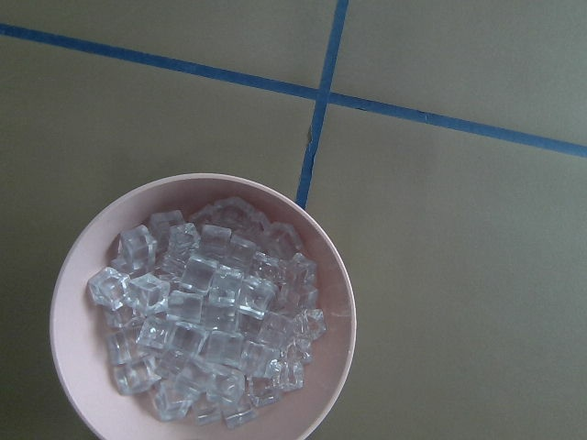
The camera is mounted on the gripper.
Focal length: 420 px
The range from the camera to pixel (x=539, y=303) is 38.6 centimetres.
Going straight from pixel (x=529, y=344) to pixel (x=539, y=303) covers 3.8 centimetres.
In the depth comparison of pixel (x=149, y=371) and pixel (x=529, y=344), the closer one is pixel (x=149, y=371).
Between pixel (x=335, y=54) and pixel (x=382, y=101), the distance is 6.0 centimetres.
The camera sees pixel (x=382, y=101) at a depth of 38.5 centimetres.
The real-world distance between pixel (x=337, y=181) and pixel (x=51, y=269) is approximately 26.4 centimetres.
